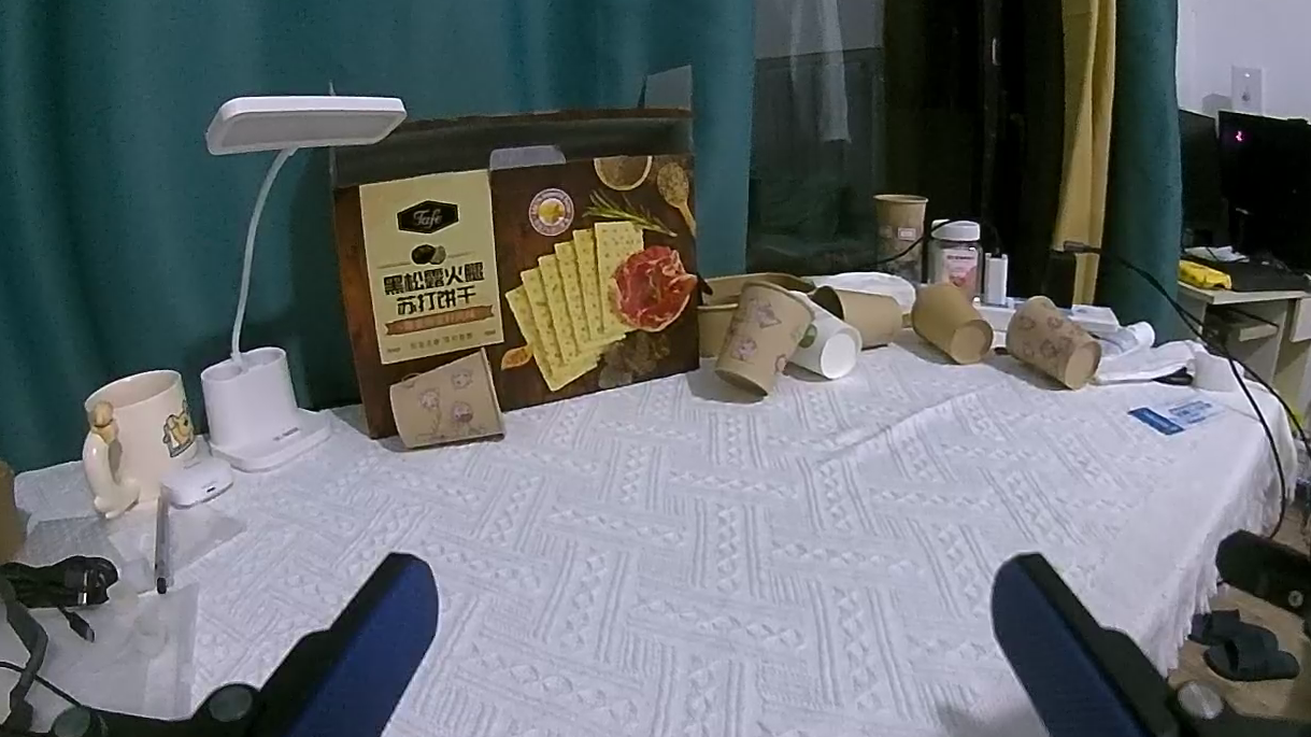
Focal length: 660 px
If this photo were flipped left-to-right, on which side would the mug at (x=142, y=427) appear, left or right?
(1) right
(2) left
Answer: 1
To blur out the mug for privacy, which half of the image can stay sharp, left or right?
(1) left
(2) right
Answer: 2
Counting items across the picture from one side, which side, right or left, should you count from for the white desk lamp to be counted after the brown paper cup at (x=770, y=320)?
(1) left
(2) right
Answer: 2
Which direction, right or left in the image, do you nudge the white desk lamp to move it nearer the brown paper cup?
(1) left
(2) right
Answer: 2
